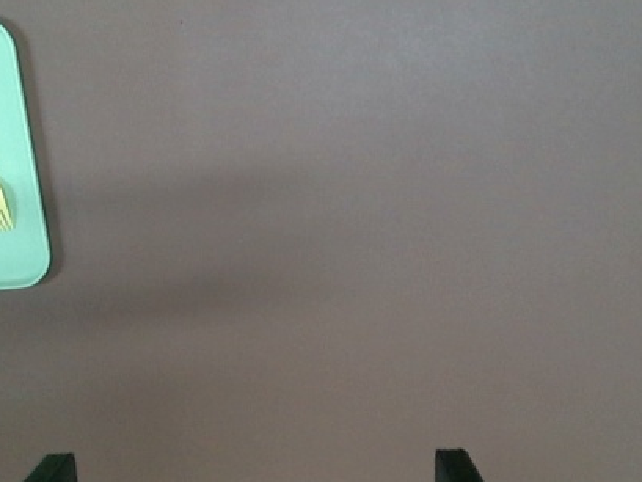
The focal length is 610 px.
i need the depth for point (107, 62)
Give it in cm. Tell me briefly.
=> Maybe 56.5cm.
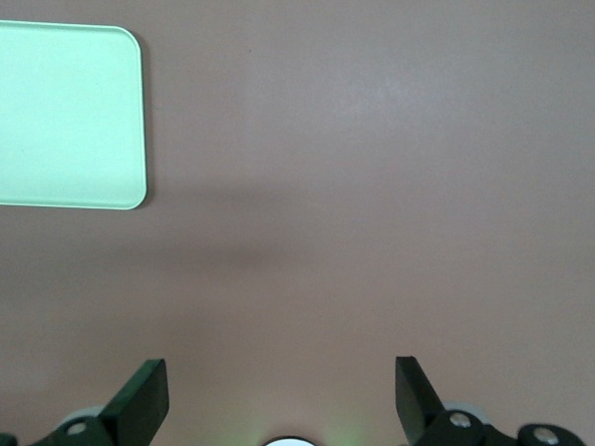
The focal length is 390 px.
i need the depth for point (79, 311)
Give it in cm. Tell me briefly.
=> Maybe 66.3cm.
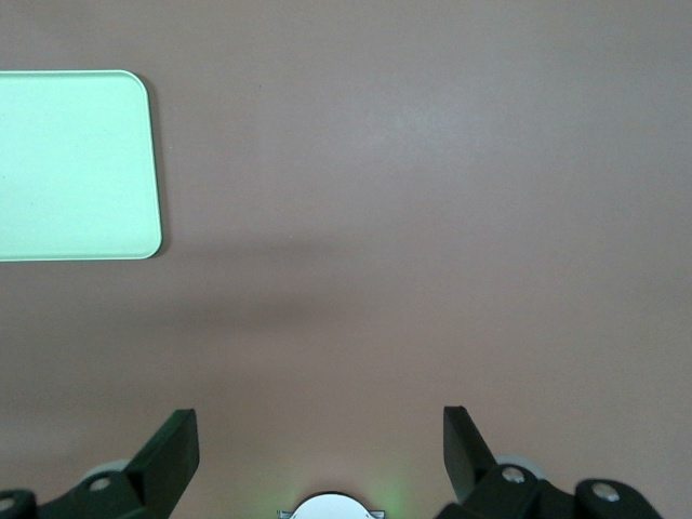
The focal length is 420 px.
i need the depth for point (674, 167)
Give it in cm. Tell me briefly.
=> Maybe 60.4cm.
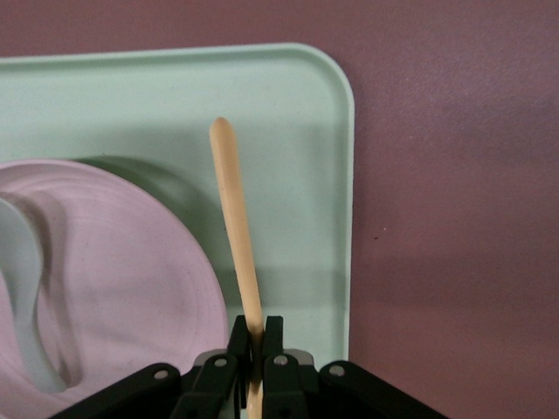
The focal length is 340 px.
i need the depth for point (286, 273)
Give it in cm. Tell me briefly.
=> Maybe 21.2cm.
